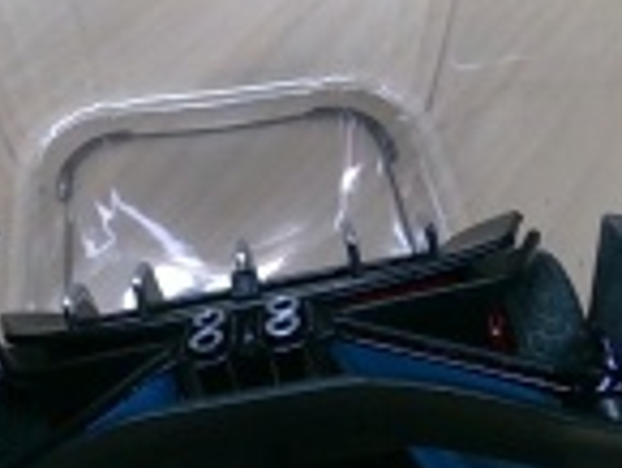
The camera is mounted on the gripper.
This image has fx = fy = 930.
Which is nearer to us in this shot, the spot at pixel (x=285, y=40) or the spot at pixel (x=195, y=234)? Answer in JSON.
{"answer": "spot at pixel (x=195, y=234)"}

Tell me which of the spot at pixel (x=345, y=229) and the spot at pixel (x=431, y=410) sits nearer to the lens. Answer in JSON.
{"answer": "spot at pixel (x=431, y=410)"}

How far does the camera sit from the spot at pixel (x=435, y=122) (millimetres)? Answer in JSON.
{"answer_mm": 303}

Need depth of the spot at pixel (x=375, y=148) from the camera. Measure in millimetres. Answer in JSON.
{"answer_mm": 297}

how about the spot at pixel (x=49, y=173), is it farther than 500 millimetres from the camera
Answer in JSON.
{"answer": false}

